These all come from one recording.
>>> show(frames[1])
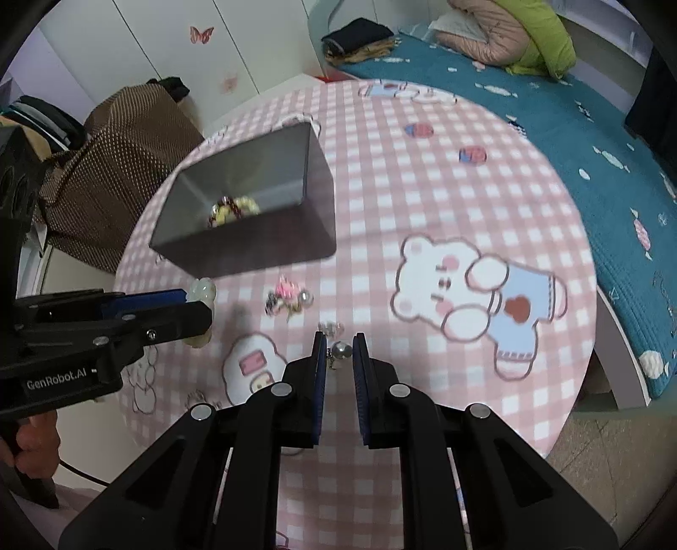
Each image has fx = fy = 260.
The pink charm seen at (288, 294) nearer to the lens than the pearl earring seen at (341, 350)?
no
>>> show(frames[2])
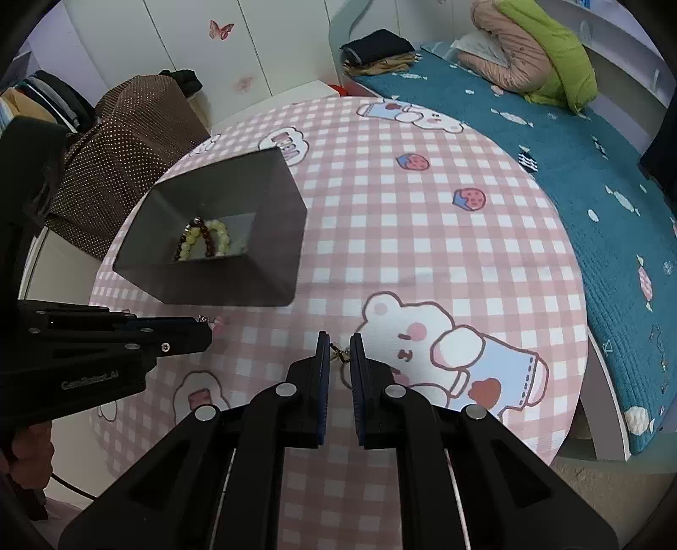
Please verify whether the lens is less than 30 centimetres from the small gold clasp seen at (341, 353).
yes
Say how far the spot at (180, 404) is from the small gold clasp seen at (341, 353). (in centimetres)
13.7
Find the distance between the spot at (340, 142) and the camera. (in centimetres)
26.1
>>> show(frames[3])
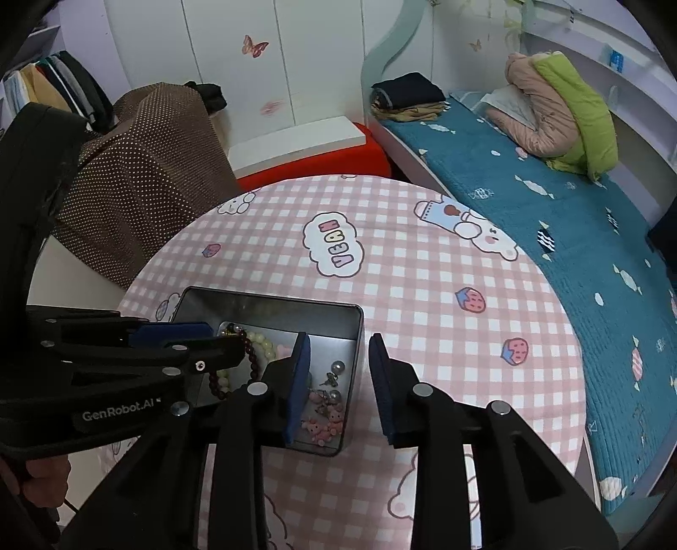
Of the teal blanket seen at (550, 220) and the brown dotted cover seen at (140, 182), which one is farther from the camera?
teal blanket
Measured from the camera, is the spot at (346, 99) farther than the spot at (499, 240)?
yes
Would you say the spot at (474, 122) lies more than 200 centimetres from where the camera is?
no
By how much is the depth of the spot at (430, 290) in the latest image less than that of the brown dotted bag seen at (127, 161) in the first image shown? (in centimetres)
22.8
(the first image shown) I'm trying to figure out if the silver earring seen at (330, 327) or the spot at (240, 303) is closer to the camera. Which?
silver earring seen at (330, 327)
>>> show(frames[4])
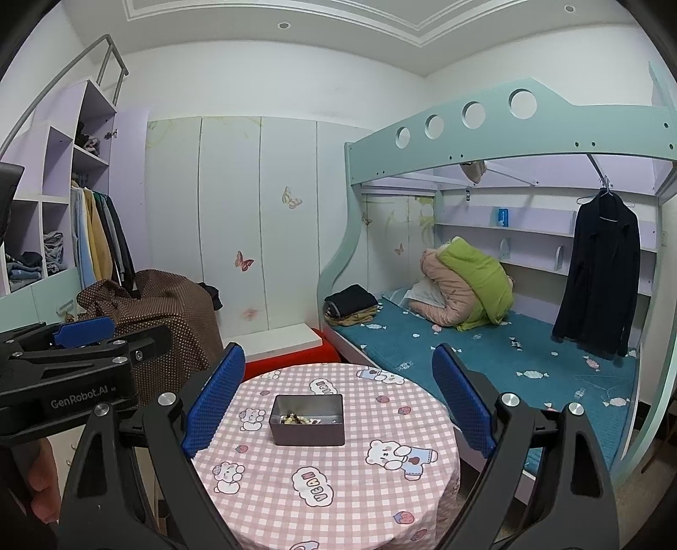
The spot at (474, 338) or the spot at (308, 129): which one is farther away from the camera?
spot at (308, 129)
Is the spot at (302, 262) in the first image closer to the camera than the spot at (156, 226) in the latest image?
yes
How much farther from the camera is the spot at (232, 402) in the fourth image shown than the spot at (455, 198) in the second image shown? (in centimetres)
36.7
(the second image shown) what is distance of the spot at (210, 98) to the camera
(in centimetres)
98.9
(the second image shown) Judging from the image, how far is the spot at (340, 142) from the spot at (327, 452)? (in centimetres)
28.4
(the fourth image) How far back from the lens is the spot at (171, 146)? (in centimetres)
123.4
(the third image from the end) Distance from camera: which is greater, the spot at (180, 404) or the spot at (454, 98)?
spot at (454, 98)
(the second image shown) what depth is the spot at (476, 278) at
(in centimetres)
16.2
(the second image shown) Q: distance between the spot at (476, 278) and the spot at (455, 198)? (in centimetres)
7.4
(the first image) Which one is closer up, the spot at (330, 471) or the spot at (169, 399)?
spot at (330, 471)
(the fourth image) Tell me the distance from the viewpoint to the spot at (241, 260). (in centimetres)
158.7
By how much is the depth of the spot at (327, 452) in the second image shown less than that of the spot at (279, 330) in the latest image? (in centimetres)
160.3
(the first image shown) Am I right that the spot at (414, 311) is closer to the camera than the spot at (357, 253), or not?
yes
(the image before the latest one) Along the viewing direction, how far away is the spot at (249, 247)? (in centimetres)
29.4
